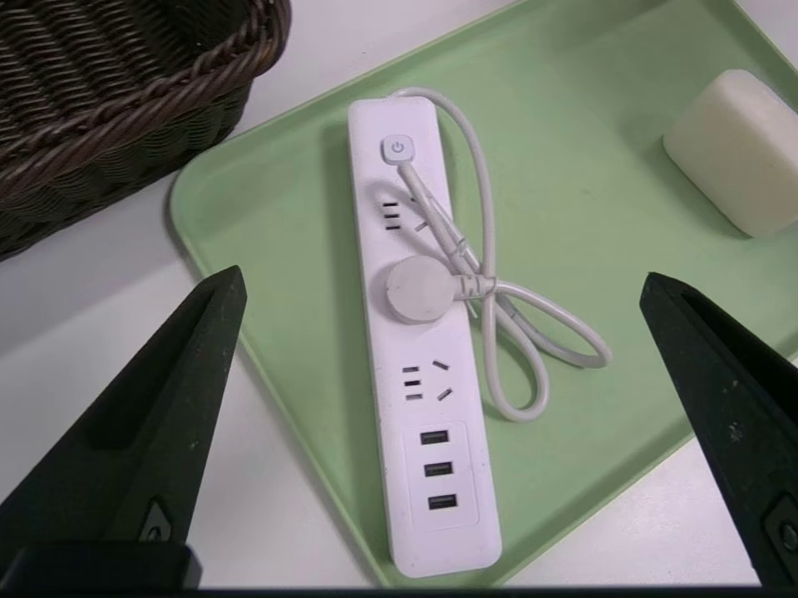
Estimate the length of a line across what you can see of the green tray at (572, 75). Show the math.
Actual size ≈ 27.3 cm
Edges: (443, 38), (677, 446)
Apparent size = √((677 - 443)² + (446 - 38)²) = 470 px
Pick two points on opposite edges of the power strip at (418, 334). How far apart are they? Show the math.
Actual size ≈ 4.8 cm
Edges: (369, 341), (469, 328)
Apparent size = √((469 - 369)² + (341 - 328)²) = 101 px
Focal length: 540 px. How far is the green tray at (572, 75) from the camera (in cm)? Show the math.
Distance from the camera = focal length × actual size / apparent size = 540 × 27.3 / 470 = 31.4 cm
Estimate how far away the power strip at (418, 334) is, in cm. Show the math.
Distance from the camera = focal length × actual size / apparent size = 540 × 4.8 / 101 = 25.7 cm
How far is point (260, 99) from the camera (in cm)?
32.2
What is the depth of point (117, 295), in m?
0.284
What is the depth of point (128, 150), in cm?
24.0
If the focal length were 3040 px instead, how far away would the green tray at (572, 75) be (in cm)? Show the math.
Distance from the camera = focal length × actual size / apparent size = 3040 × 27.3 / 470 = 176.6 cm
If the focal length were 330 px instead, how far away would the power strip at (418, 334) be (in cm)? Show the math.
Distance from the camera = focal length × actual size / apparent size = 330 × 4.8 / 101 = 15.7 cm
